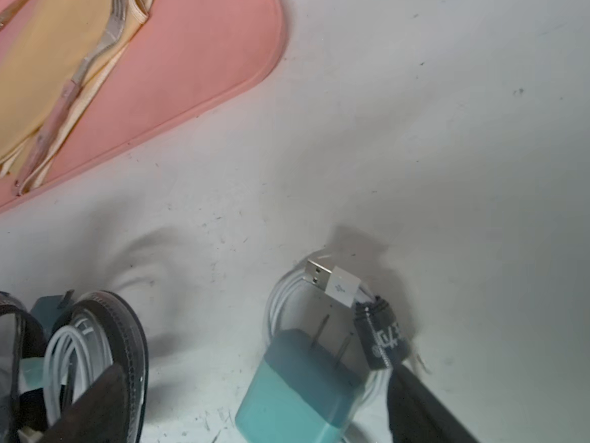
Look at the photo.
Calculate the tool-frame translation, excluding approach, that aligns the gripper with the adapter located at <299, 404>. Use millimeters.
17 to the right, 50 down
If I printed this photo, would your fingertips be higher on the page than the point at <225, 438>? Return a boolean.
true
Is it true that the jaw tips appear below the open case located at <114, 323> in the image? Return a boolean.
true
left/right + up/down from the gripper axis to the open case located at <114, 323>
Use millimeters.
72 to the left, 45 down
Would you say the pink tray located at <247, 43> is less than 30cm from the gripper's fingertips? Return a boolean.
true
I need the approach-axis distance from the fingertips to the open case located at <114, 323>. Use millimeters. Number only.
61
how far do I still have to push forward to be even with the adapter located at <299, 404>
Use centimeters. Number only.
2.7
